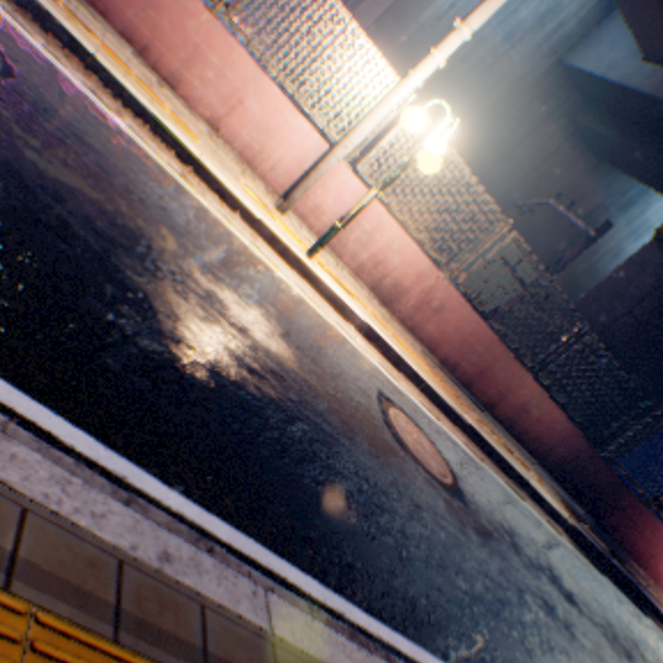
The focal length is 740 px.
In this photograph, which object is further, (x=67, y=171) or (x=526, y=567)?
(x=526, y=567)

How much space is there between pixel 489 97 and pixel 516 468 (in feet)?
46.0

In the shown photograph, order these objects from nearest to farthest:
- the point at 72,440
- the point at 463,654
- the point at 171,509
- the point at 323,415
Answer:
the point at 72,440 < the point at 171,509 < the point at 463,654 < the point at 323,415

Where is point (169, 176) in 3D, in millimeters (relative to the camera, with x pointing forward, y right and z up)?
(7526, -1574, 1466)

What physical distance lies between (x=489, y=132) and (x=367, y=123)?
546 inches

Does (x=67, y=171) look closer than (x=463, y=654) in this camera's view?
No

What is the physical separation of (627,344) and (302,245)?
8.50 meters

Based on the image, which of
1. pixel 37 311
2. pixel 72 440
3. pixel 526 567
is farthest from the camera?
pixel 526 567

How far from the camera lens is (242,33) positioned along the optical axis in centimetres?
960

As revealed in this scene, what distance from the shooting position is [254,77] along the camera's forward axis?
9.88m

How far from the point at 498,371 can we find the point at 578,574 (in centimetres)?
377

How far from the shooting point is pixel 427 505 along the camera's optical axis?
6.44m

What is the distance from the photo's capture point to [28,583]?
193 centimetres

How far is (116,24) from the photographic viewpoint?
9.34 meters

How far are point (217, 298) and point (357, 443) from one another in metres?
1.65

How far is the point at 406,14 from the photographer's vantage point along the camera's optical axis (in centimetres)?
2179

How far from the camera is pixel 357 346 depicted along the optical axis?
9.09m

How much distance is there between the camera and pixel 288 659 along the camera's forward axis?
8.52ft

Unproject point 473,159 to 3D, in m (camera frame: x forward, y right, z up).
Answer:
(22.80, 4.31, 4.99)

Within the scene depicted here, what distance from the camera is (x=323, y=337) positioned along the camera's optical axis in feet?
26.0

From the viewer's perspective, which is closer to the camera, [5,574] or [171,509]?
[5,574]

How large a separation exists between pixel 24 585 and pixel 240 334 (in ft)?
12.6

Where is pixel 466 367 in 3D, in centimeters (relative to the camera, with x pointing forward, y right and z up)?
(1253, 233, -68)
